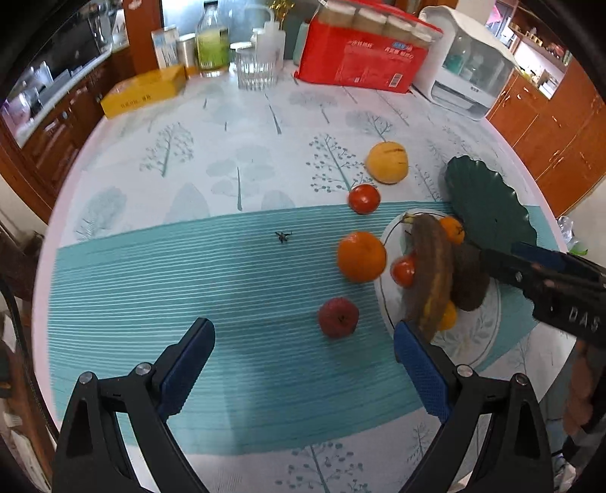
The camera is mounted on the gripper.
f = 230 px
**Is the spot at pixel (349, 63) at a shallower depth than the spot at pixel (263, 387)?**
no

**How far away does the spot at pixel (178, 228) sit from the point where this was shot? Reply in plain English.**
The spot at pixel (178, 228) lies at roughly 8.6 in from the camera.

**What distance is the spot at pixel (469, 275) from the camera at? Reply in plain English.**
Seen from the camera, the spot at pixel (469, 275) lies at a depth of 7.0 in.

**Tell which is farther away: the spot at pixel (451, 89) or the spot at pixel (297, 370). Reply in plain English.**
Of the spot at pixel (451, 89) and the spot at pixel (297, 370), the one farther from the camera is the spot at pixel (451, 89).

